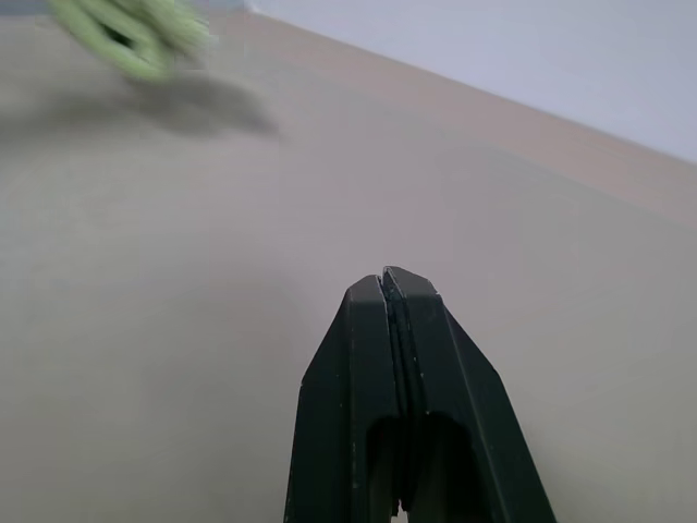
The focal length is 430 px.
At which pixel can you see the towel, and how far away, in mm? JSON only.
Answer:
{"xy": [130, 31], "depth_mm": 297}

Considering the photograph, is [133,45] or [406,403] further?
[133,45]

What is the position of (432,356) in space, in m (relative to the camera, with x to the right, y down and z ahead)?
(0.013, 0.014, 0.064)

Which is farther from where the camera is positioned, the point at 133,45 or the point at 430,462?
the point at 133,45

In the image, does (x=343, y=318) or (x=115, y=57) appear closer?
(x=343, y=318)

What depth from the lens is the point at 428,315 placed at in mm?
71

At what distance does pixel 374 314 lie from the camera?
0.239 feet

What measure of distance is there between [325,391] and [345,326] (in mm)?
13

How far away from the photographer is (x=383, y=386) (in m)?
0.061

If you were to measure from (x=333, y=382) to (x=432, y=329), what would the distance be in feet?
0.058

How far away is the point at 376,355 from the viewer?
0.065 metres

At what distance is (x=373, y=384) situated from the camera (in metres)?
0.061

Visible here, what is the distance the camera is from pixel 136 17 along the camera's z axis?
0.971 feet

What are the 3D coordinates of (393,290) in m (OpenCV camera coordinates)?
(0.009, 0.005, 0.079)

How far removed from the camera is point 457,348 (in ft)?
0.218

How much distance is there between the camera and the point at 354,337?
0.068 metres
